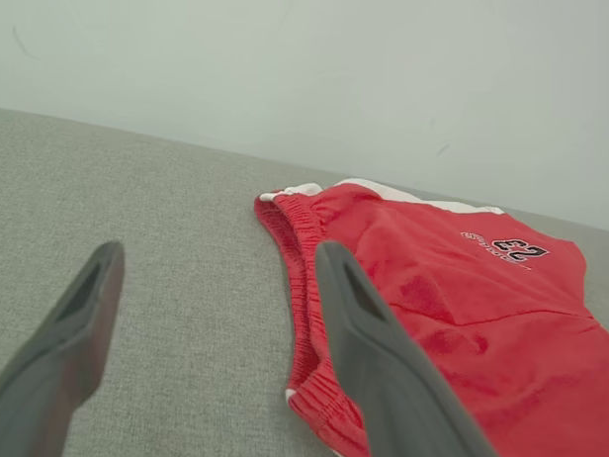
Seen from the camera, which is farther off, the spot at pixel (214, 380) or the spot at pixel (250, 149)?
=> spot at pixel (250, 149)
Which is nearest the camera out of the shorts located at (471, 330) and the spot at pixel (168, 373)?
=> spot at pixel (168, 373)
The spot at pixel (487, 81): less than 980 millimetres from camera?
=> yes
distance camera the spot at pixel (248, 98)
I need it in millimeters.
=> 617
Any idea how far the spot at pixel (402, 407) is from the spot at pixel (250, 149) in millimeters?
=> 605
